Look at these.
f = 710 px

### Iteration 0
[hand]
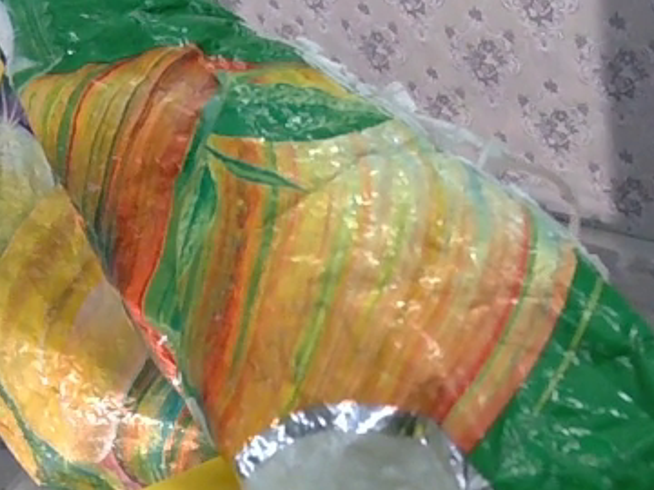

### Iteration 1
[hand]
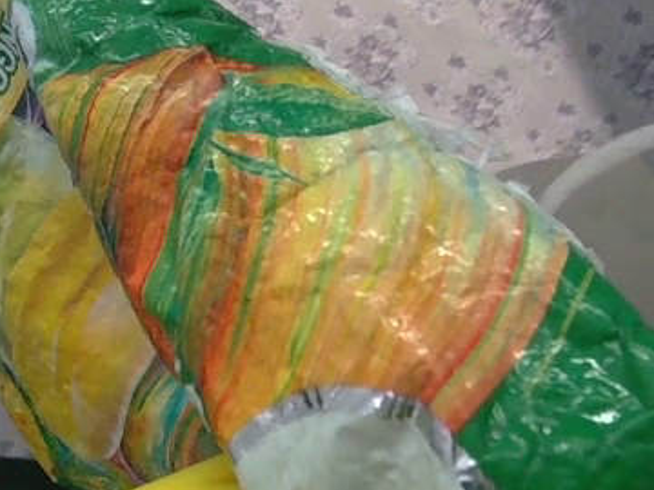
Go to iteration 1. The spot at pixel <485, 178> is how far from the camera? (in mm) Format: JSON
{"value_mm": 72}
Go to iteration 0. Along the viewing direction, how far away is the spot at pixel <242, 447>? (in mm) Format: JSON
{"value_mm": 63}
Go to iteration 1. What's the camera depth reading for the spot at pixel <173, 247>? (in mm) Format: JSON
{"value_mm": 73}
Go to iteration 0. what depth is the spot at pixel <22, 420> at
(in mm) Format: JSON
{"value_mm": 115}
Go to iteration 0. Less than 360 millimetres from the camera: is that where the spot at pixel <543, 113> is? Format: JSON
{"value": false}
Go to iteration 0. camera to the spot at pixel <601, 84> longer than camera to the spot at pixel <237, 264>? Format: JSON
{"value": true}
